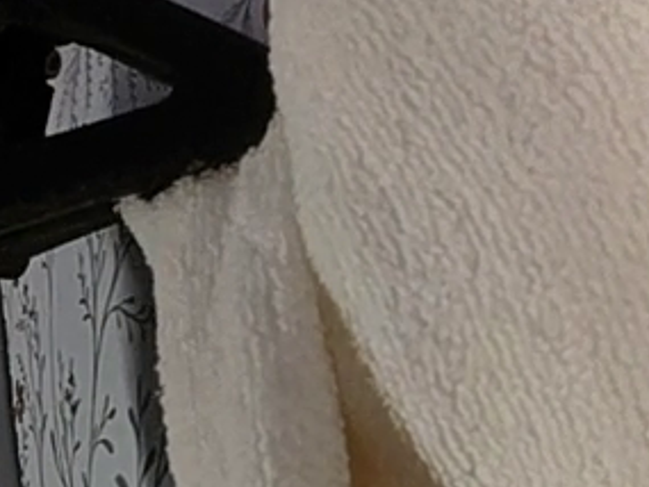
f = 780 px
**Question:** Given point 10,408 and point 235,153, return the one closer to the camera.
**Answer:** point 235,153

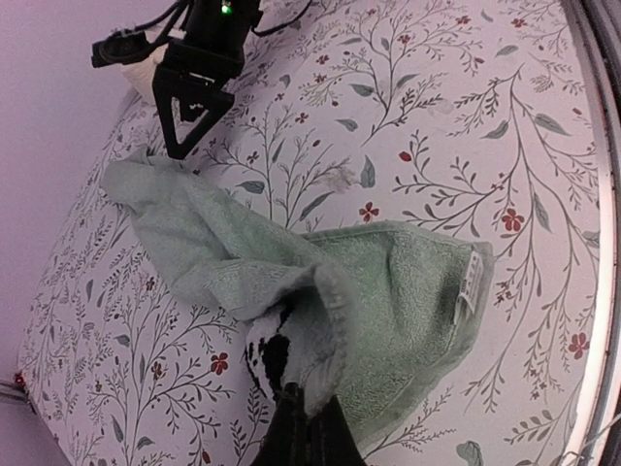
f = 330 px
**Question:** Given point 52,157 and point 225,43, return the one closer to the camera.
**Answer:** point 225,43

